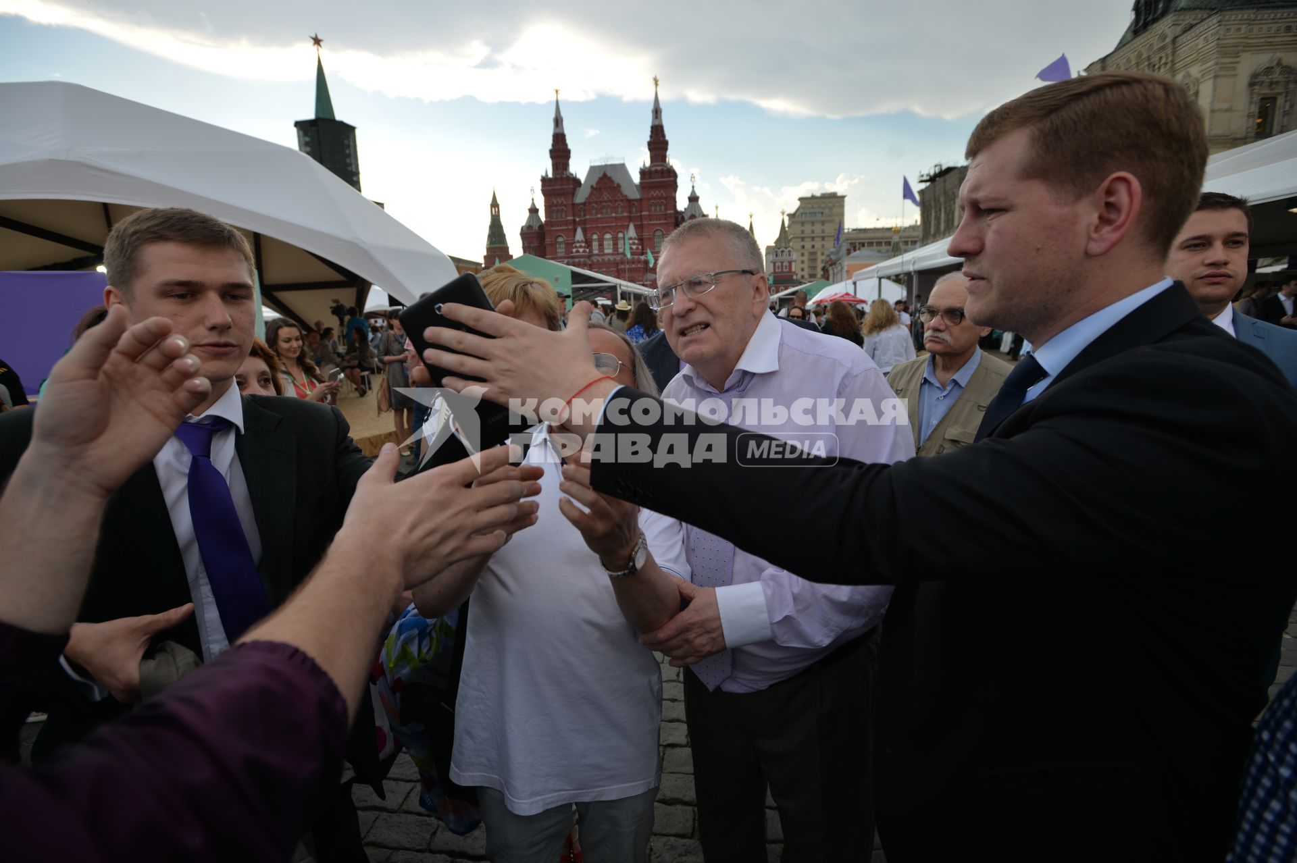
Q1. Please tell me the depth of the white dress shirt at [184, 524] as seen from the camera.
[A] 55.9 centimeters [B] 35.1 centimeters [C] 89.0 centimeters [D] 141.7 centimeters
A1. [C] 89.0 centimeters

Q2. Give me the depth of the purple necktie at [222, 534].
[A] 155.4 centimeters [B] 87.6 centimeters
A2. [B] 87.6 centimeters

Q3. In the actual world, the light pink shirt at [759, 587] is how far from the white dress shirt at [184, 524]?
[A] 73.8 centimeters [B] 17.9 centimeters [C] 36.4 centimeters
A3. [A] 73.8 centimeters

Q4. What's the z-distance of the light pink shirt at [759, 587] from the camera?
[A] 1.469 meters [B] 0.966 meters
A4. [B] 0.966 meters

